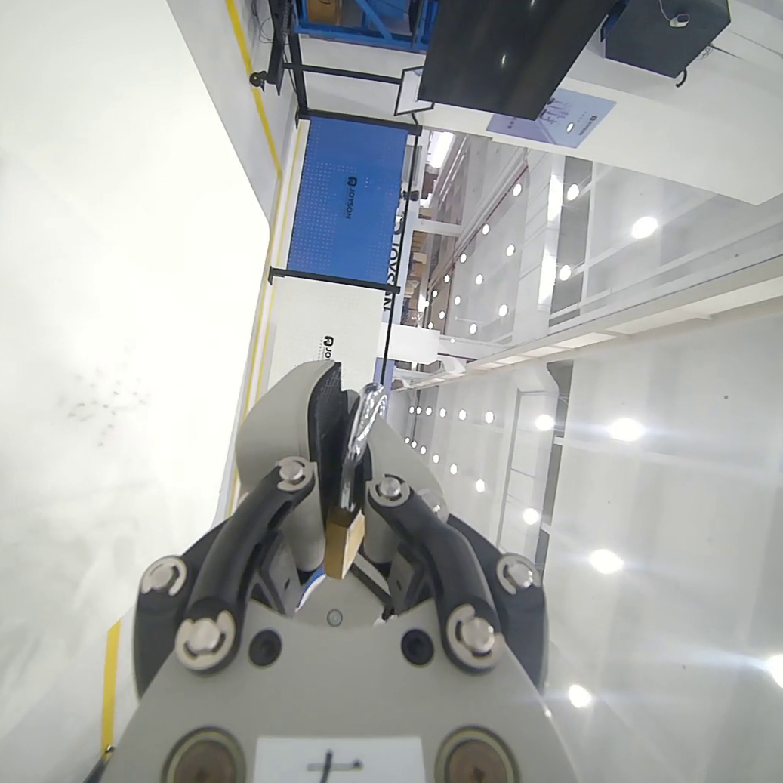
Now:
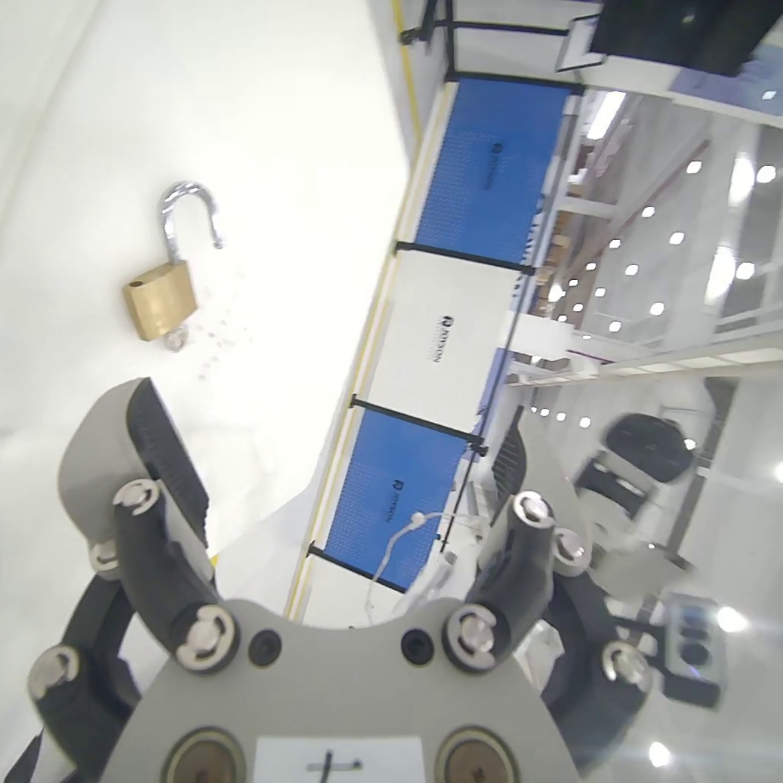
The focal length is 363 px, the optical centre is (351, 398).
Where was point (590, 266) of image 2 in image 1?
[446, 279]
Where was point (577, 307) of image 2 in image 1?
[441, 315]
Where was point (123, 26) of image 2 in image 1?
[14, 186]
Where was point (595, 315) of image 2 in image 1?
[456, 320]
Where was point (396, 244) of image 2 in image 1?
[270, 270]
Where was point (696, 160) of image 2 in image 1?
[518, 183]
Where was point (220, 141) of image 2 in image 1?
[99, 250]
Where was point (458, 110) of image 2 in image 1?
[313, 145]
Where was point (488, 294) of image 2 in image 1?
[360, 311]
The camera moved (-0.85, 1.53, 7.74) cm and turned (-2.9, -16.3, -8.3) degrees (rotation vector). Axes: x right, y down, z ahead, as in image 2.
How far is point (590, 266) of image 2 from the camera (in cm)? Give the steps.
Match in image 1: (446, 279)
Lens distortion: small
With the camera's turn undone = (446, 279) rotated by (2.9, 16.3, 8.3) degrees = (593, 266)
Disparity in x = 593 − 590 = 3 px, too small to triangulate
Depth ≈ 661.9 cm
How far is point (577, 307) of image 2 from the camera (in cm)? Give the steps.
Match in image 1: (441, 315)
Lens distortion: small
With the camera's turn undone = (441, 315) rotated by (2.9, 16.3, 8.3) degrees = (579, 307)
Disparity in x = 579 − 577 = 2 px, too small to triangulate
Depth ≈ 677.7 cm
